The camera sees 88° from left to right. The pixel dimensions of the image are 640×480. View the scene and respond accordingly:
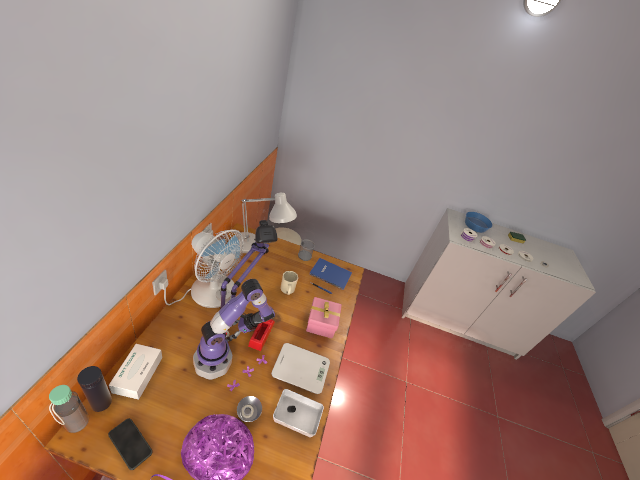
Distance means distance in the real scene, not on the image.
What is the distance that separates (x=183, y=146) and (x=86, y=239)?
1.636ft

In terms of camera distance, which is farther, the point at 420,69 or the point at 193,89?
the point at 420,69

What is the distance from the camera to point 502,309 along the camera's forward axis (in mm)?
2218

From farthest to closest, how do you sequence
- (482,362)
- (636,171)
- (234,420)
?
(482,362), (636,171), (234,420)

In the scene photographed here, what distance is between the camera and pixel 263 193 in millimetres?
2479

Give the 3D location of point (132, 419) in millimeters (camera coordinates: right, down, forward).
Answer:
(-647, 620, 1140)

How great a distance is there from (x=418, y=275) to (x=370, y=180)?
0.799 m

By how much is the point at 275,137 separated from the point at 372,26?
90.5cm

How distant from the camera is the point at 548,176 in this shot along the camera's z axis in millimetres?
2059

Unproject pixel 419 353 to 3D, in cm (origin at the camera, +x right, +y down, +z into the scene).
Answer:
(70.2, 80.1, 233.1)

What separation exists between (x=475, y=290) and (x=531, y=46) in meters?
1.422

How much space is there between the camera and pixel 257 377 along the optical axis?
1346 mm

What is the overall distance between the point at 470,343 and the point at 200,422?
2.065m

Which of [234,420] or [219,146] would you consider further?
[219,146]

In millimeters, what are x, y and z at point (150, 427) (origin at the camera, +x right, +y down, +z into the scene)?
(-582, 644, 1134)

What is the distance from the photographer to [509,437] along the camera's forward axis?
200.8 centimetres

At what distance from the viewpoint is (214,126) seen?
1444 mm

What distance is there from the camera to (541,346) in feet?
8.650

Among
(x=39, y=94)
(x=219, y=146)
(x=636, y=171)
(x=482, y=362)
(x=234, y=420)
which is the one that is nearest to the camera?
(x=39, y=94)

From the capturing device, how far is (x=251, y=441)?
3.772 ft

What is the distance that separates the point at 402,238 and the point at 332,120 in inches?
41.23

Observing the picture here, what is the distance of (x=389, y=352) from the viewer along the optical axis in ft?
7.485

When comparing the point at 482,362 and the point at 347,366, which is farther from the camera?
the point at 482,362
